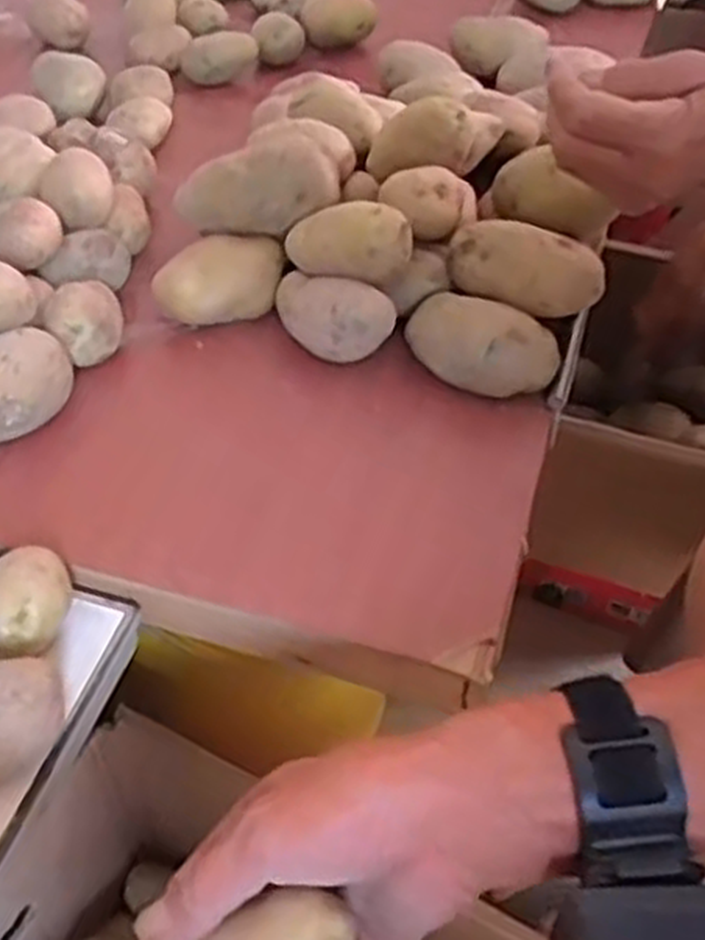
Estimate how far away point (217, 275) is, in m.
0.657
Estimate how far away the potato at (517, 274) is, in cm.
60.8
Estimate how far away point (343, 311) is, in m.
0.619
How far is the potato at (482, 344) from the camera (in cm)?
60.9
